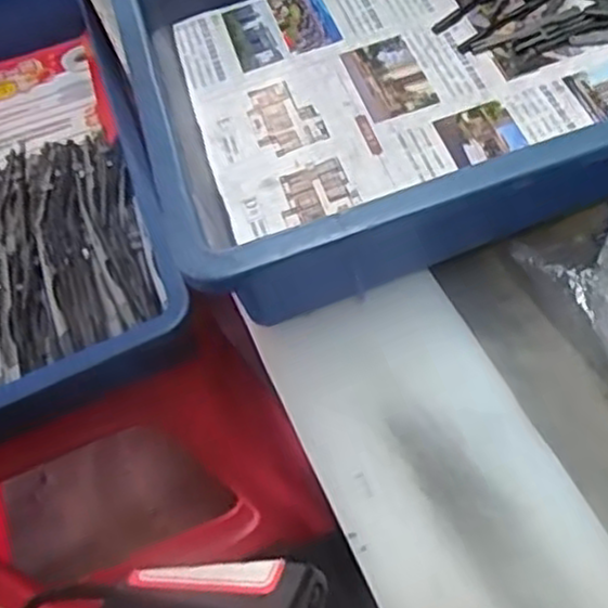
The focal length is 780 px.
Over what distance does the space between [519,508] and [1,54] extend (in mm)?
685

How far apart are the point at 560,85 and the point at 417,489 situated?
0.250m

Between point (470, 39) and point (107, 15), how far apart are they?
10.41 inches

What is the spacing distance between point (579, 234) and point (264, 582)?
0.227 m

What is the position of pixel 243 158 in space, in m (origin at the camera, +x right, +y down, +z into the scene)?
(-0.034, -0.085, 0.459)

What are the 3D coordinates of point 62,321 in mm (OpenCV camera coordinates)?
(-160, 7, 587)

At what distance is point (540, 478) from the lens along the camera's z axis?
344 mm

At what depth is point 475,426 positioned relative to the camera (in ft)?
1.179

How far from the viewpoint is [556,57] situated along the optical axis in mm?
453

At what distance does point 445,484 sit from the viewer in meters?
0.354

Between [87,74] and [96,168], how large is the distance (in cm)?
17.9

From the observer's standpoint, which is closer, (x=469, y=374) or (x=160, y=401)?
(x=469, y=374)

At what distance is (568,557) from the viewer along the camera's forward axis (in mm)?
331

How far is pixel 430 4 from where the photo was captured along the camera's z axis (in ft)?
1.627

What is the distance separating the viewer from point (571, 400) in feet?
1.208

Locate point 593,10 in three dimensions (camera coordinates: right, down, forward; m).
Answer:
(0.186, -0.188, 0.461)

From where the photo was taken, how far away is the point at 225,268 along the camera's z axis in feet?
1.094

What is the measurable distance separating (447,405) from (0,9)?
627 millimetres

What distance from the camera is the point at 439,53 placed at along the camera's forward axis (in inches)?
18.60
